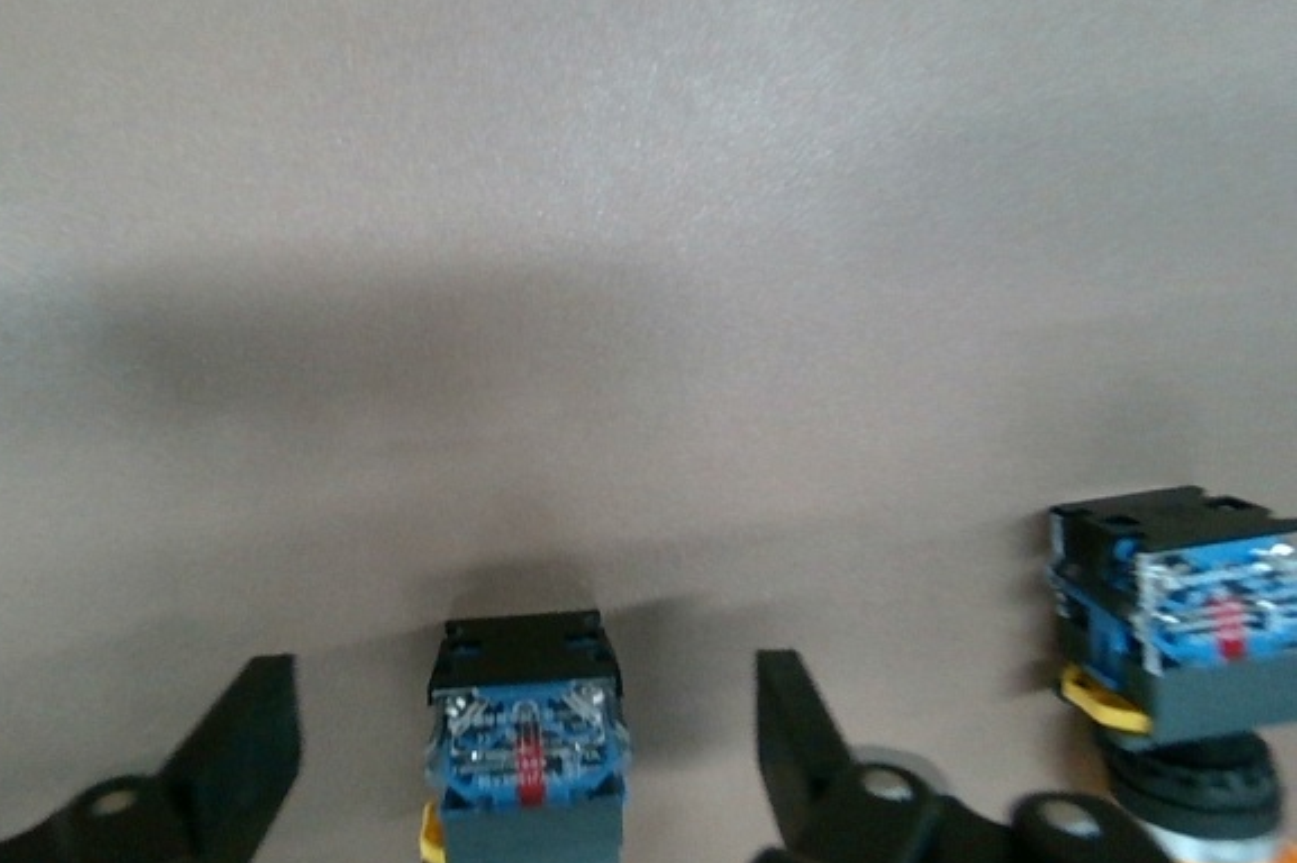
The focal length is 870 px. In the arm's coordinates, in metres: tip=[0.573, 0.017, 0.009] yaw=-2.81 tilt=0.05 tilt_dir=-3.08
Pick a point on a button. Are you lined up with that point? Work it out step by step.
Button: at (527, 760)
Where the gripper would land: (525, 675)
Offset right in the picture ≈ 0.001 m
Offset up in the picture ≈ -0.008 m
Picture right, in the arm's axes = (cos(yaw), sin(yaw)) = (cos(-2.81), sin(-2.81)) = (-0.946, -0.326)
Picture up, in the arm's axes = (-sin(yaw), cos(yaw)) = (0.326, -0.946)
Move = offset right × picture right + offset up × picture up = 0.001 × (-0.946, -0.326) + (-0.008) × (0.326, -0.946) = (-0.004, 0.007) m
New position = tip + move = (0.573, 0.017) + (-0.004, 0.007) = (0.569, 0.024) m
Distance to move = √((-0.004)² + 0.007²) = 0.008 m
Lined up (within 0.02 m)? 0.008 < 0.02, so yes
